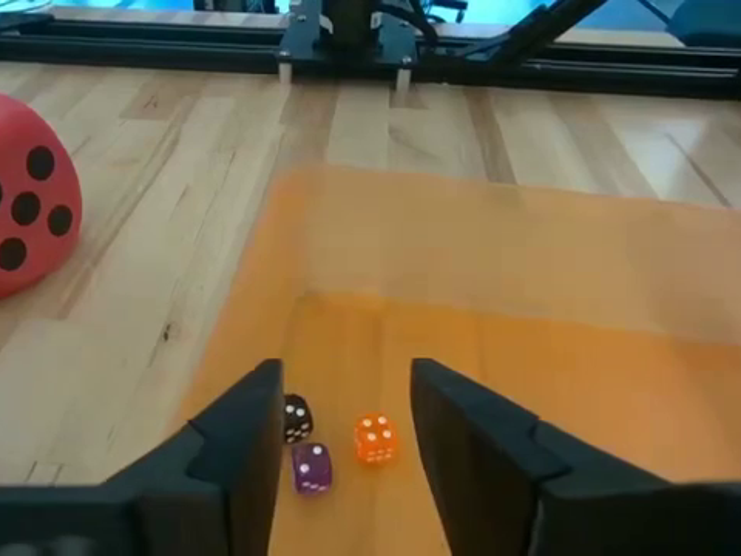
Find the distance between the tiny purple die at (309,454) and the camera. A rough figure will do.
Approximately 0.18 m.

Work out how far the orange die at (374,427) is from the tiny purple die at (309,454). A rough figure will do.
Approximately 0.03 m.

